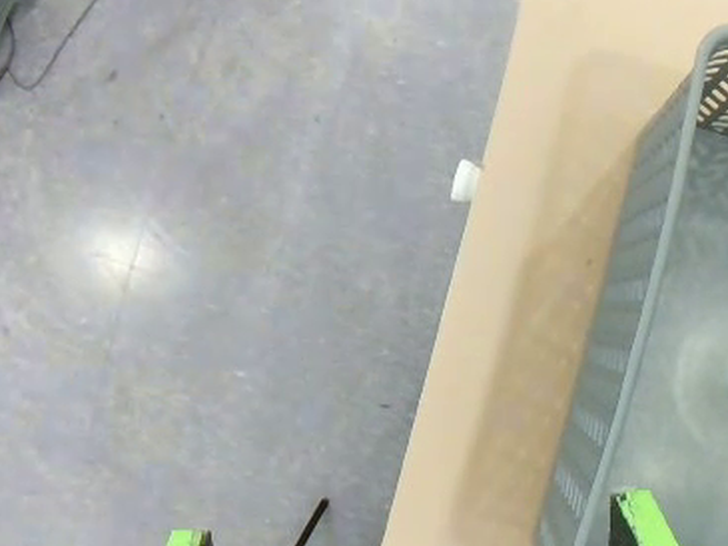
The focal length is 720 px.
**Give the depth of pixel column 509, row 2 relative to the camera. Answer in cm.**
131.0 centimetres

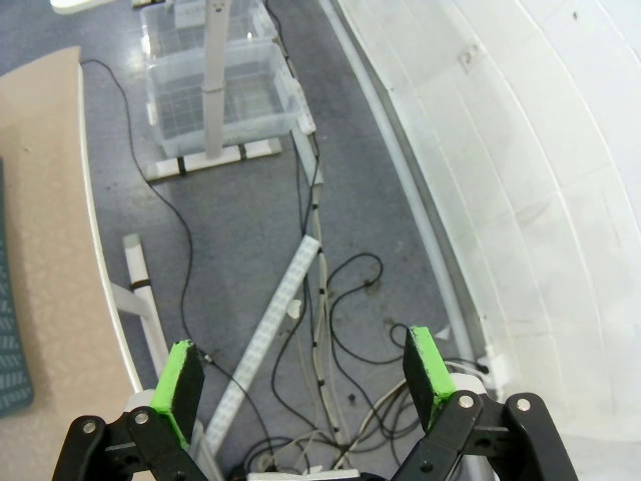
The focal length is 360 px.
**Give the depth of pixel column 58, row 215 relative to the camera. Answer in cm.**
29.5 centimetres

